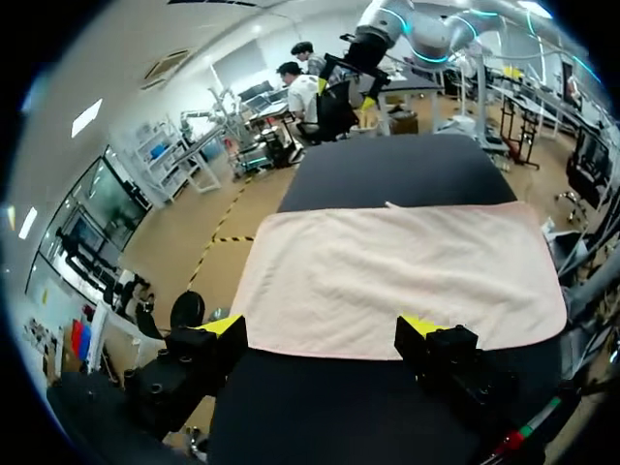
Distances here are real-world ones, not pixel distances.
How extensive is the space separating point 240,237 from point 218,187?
128.5 centimetres

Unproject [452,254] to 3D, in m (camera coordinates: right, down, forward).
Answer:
(0.260, 0.027, 0.337)

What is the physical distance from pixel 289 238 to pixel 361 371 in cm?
33.3

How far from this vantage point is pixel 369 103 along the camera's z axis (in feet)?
1.118

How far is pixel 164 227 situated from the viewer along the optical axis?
101.59 inches

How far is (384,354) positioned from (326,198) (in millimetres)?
415

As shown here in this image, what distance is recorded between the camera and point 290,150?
95.59 inches

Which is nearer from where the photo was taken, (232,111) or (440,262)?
(440,262)

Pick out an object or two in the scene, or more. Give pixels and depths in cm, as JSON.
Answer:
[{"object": "towel", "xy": [397, 275], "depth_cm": 35.1}]

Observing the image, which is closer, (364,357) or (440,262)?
(364,357)

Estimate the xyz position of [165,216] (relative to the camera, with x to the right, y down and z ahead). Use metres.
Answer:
(-2.660, -0.415, 2.822)

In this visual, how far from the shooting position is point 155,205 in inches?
121.73

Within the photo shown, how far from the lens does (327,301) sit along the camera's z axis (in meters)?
0.363

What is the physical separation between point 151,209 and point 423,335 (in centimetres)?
514.3

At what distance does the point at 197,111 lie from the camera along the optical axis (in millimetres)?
1677

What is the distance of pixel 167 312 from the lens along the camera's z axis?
1.478 meters

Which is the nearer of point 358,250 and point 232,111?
point 358,250

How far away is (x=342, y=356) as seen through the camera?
294 millimetres
